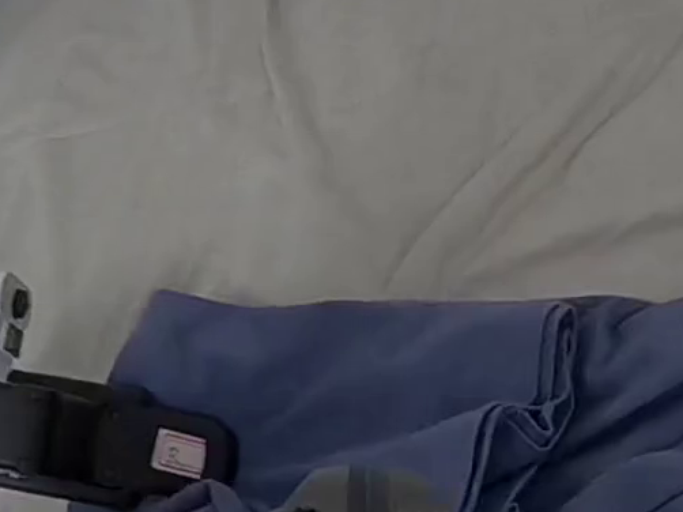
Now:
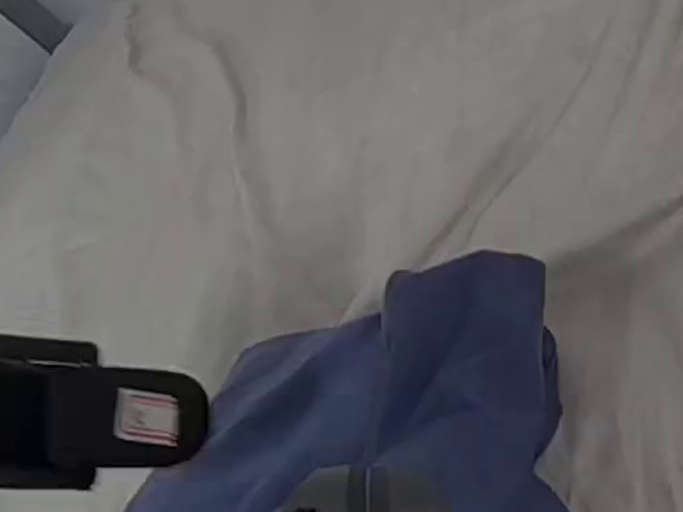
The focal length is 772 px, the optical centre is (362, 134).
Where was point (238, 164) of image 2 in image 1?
[270, 59]
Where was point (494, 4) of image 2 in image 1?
out of view
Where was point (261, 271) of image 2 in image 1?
[300, 182]
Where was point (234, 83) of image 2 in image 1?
out of view
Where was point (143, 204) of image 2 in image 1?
[150, 95]
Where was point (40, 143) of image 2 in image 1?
[27, 21]
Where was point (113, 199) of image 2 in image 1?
[114, 86]
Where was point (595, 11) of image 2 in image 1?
out of view
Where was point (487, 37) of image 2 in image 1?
out of view
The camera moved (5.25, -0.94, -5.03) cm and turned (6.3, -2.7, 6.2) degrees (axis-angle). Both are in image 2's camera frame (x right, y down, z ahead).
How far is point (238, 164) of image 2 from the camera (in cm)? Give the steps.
In image 1: (270, 59)
Lens distortion: small
Corrected for the turn = (270, 59) rotated by (-6.3, 2.7, -6.2) degrees = (304, 152)
Shift in x = 304 − 238 = 66 px
Pixels from centre = 304 − 362 = -58 px
Depth = (focal length × move right − pixels from centre × move ahead) / shift = (772 × 5.25 − (-58) × (-5.03)) / 66 = (4053 − 291.74) / 66 = 3761.26 / 66 = 57.0 cm
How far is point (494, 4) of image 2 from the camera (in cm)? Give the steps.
In image 1: out of view, so can't triangulate
Depth ≈ 46.7 cm
